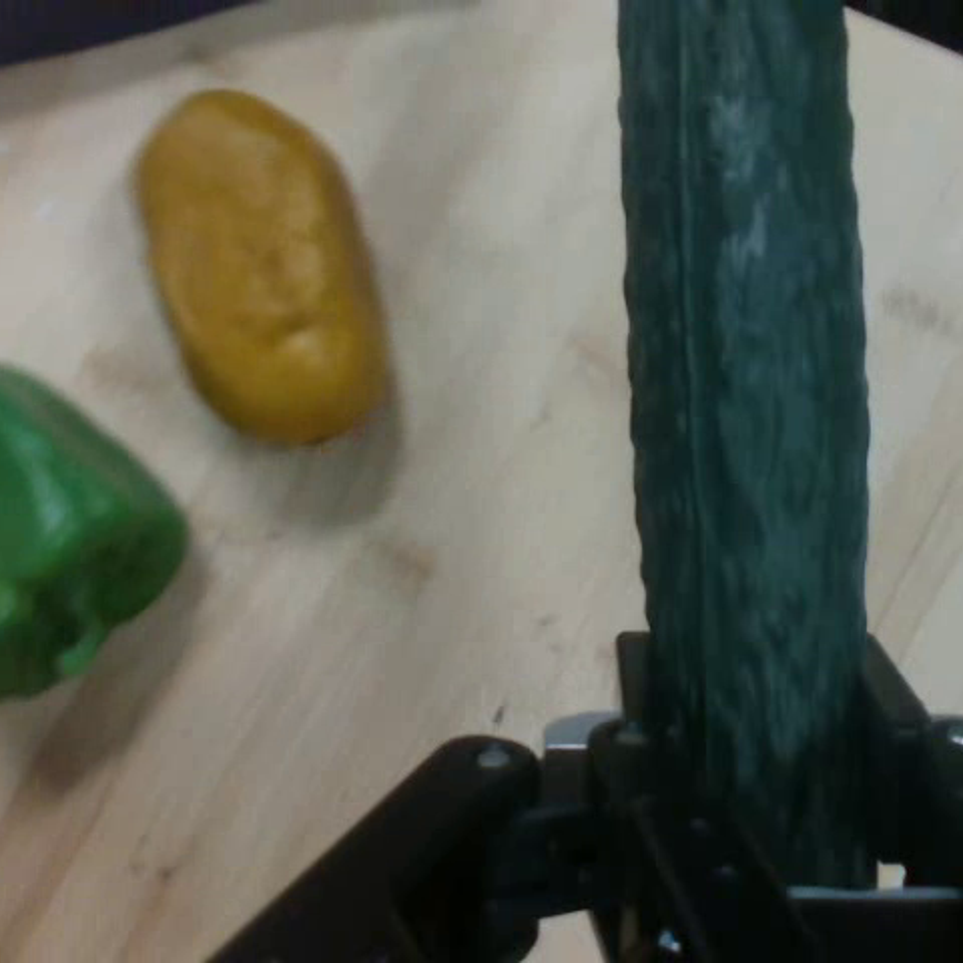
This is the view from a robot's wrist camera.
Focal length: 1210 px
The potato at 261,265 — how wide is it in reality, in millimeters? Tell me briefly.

The width of the potato at 261,265 is 54 millimeters.

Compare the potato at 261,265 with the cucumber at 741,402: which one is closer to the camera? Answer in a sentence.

The nearer to the camera, of the potato at 261,265 and the cucumber at 741,402, is the cucumber.

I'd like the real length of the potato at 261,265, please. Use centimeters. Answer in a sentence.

Taking its longest dimension, the potato at 261,265 measures about 9.0 centimeters.

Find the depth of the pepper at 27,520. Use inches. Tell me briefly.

The pepper at 27,520 is at a depth of 11.0 inches.

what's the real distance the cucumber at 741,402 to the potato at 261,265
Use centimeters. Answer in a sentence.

The potato at 261,265 lies at a distance from the cucumber at 741,402 of about 17.8 centimeters.

